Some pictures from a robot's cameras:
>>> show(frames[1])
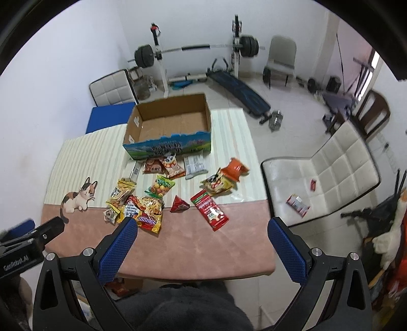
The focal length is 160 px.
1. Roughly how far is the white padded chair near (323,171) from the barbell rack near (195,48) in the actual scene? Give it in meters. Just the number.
1.884
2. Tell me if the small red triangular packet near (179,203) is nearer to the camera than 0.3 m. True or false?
False.
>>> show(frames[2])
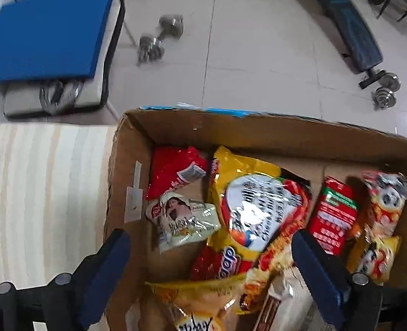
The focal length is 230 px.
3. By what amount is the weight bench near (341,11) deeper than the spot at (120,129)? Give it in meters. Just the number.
0.703
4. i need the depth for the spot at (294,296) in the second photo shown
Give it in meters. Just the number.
0.175
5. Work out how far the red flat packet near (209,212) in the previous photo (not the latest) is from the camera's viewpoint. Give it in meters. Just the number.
0.508
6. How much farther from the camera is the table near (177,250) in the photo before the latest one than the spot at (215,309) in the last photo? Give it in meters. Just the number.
0.292
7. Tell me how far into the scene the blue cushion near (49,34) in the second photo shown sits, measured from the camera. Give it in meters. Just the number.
0.485
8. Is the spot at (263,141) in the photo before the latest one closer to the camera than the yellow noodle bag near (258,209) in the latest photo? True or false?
False.
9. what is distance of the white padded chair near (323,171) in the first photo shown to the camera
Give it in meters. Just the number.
0.783
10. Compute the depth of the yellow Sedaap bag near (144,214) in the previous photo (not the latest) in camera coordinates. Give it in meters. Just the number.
0.491
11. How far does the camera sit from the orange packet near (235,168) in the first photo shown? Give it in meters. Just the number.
0.533
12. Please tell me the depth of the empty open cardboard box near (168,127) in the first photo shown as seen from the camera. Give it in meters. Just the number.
0.705
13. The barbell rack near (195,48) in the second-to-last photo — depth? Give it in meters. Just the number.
1.484
